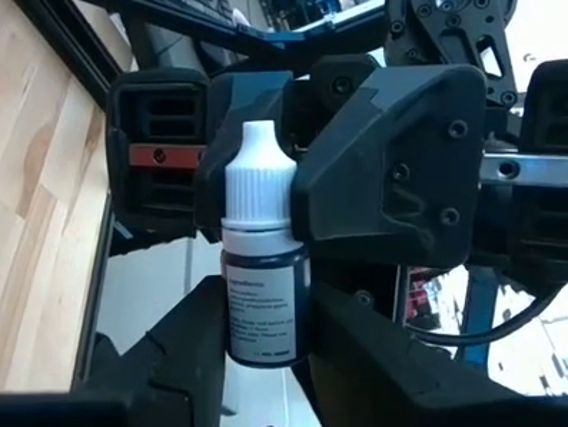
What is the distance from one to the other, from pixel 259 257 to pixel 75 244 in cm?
41.1

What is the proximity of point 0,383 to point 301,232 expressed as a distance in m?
0.331

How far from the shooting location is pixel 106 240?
499 mm

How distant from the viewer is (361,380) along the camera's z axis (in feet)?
0.244

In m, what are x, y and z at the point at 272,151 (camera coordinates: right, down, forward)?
(-0.003, -0.012, 0.091)

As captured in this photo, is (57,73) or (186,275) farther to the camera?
(186,275)

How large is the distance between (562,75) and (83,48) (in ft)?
1.804

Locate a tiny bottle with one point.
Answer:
(262, 298)

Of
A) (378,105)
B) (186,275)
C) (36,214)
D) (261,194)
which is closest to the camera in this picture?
(261,194)

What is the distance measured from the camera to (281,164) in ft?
0.292

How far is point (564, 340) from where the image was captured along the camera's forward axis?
3228 mm

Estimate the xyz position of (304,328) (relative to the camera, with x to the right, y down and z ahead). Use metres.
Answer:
(0.004, 0.023, 0.093)

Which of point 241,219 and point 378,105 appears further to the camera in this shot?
point 378,105

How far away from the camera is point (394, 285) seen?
175mm

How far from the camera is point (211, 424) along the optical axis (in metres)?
0.076

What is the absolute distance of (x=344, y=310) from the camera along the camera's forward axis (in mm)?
89

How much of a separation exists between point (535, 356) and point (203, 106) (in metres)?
3.656

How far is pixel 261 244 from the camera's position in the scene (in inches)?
3.44
